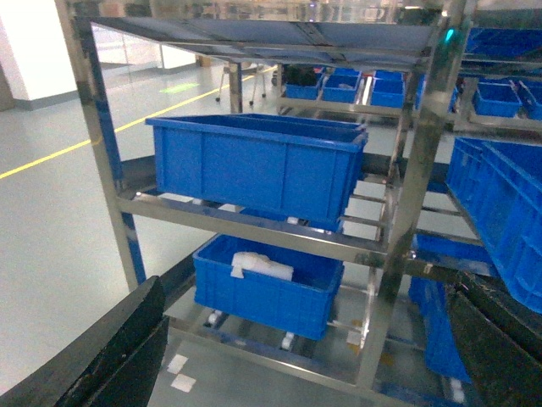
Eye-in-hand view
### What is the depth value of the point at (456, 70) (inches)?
about 18.4 inches

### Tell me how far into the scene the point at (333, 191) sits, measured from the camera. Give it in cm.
about 69.0 centimeters

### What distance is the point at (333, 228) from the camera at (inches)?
about 46.0 inches

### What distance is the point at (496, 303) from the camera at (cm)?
about 8.3 centimeters

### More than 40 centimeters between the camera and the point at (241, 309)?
yes

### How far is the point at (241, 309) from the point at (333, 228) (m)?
about 0.405 meters

